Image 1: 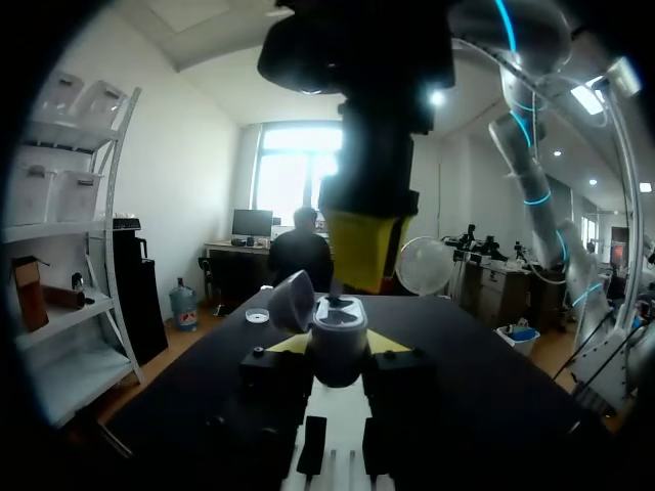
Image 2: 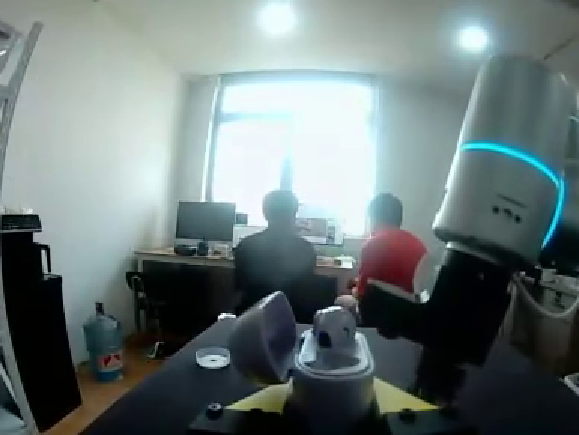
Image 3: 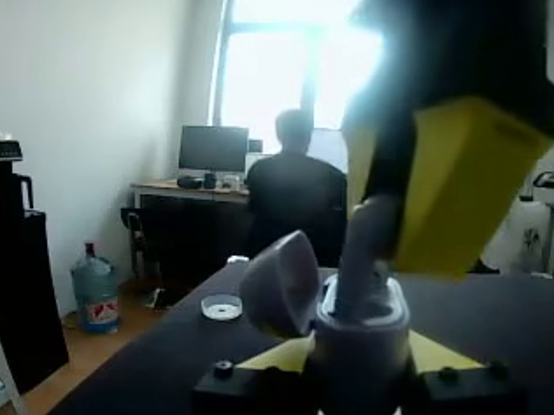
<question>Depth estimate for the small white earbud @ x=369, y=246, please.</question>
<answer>Approx. 0.3ft</answer>
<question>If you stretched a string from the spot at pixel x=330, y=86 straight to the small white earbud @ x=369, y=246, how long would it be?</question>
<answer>Approx. 9.7ft</answer>
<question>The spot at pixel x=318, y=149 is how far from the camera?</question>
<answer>Approx. 9.4ft</answer>
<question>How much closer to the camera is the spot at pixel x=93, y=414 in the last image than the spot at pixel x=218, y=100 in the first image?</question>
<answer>5.3ft</answer>
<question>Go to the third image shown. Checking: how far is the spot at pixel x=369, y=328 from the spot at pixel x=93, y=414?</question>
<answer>Approx. 1.1ft</answer>
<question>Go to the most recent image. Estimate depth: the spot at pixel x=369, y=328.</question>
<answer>Approx. 0.3ft</answer>
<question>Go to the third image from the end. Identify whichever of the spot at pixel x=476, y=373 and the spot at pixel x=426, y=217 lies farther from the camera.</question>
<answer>The spot at pixel x=426, y=217</answer>
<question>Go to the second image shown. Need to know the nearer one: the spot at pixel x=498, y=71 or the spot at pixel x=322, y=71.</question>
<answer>The spot at pixel x=498, y=71</answer>
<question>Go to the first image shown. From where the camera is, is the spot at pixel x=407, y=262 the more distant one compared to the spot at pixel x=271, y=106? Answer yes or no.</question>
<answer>No</answer>
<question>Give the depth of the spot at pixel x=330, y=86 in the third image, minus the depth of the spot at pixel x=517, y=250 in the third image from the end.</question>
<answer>2.8ft</answer>
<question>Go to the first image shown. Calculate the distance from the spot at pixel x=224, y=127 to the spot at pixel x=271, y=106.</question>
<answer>Approx. 2.3ft</answer>
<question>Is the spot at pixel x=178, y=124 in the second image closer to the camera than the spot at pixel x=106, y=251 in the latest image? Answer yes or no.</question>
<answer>No</answer>
